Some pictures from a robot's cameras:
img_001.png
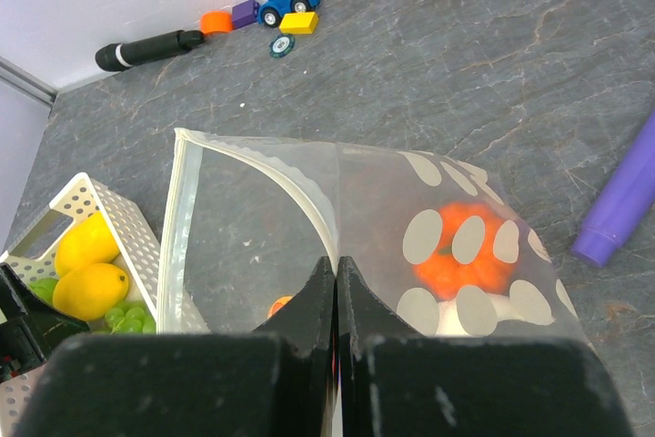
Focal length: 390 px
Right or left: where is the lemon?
left
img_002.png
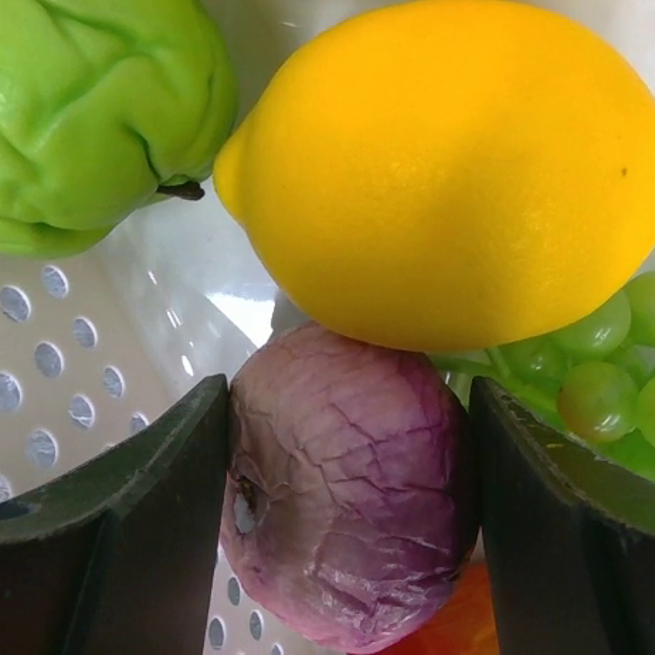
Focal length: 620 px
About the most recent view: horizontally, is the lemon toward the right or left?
right
